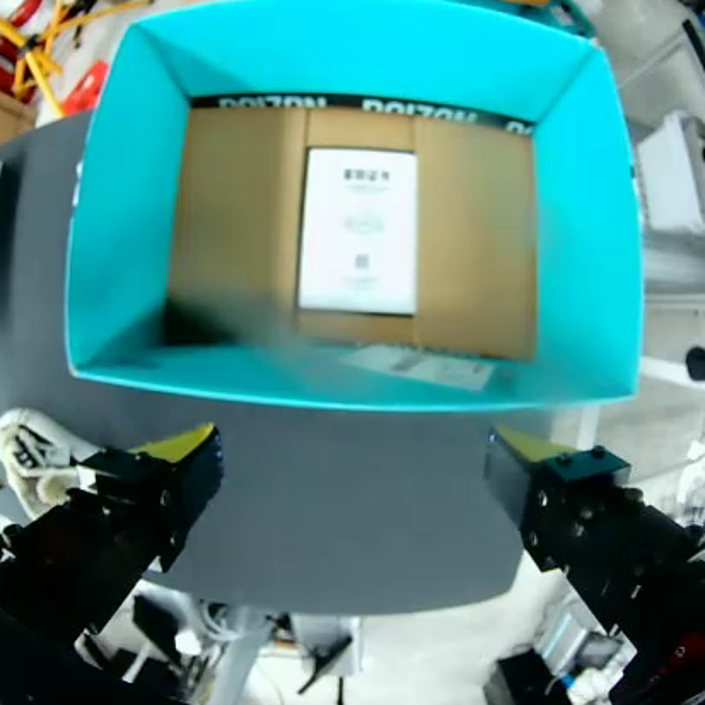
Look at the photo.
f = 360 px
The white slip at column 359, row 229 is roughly 0.112 m across.
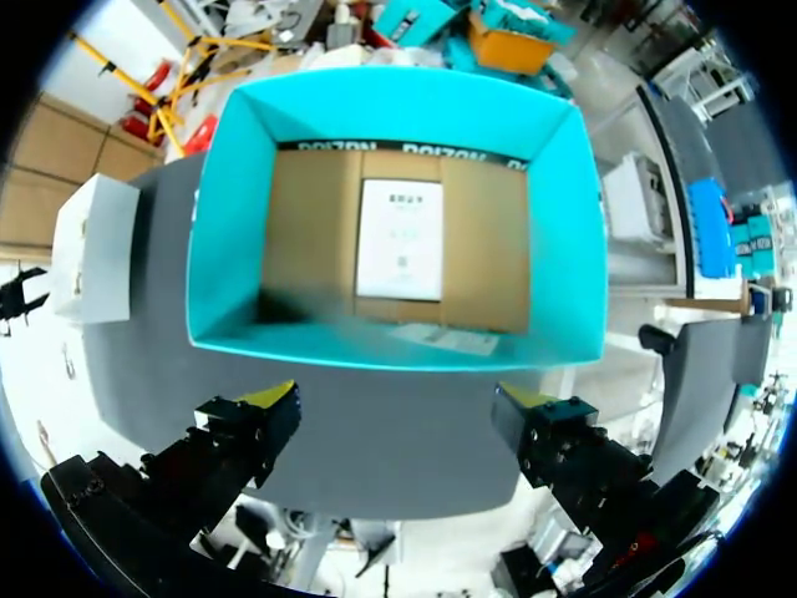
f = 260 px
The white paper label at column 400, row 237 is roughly 0.112 m across.
